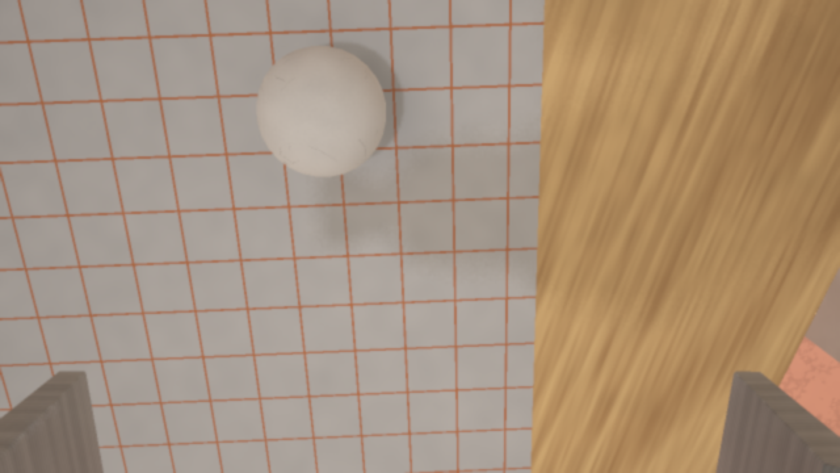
Hand cam up/down from the gripper's centerline for the ball = Up.
pixel [523, 133] separation from fingertips = 151mm.
TCP lateral offset to the ball = Left 27mm.
sideways move to pixel [184, 178] = Left 87mm.
